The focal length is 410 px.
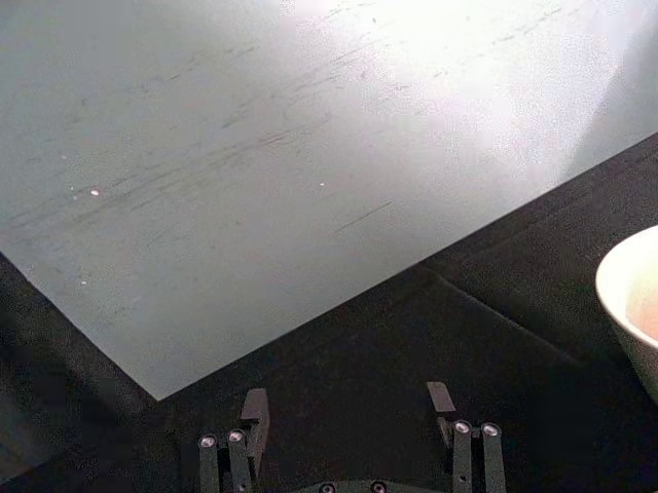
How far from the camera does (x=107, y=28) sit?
0.54 m

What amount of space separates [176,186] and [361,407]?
1.527 feet

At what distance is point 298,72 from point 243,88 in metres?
0.09

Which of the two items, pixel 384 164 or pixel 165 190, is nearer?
pixel 165 190

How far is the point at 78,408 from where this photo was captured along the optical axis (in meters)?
0.56

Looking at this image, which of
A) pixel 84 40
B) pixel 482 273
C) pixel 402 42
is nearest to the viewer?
pixel 482 273

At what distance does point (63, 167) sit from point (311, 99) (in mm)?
382

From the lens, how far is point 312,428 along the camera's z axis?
309 mm

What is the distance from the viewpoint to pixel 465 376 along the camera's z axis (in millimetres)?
302

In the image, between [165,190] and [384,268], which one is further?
[384,268]

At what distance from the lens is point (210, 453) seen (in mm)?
141

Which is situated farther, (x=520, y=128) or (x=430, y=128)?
(x=520, y=128)

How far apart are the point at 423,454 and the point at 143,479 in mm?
228

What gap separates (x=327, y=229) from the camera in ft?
2.41

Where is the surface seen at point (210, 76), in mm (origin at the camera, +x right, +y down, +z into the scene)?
(-179, -245, 601)

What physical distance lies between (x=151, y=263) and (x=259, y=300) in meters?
0.19

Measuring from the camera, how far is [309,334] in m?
0.41

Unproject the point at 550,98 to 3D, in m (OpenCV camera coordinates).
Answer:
(0.447, -0.290, 0.817)

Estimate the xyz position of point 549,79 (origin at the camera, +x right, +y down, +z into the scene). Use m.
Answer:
(0.437, -0.321, 0.802)

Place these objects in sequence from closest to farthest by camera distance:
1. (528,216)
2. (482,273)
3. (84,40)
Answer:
1. (482,273)
2. (528,216)
3. (84,40)

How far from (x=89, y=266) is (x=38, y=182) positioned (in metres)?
0.14

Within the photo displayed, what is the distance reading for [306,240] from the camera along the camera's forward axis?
0.73 m

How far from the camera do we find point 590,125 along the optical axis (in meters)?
0.88
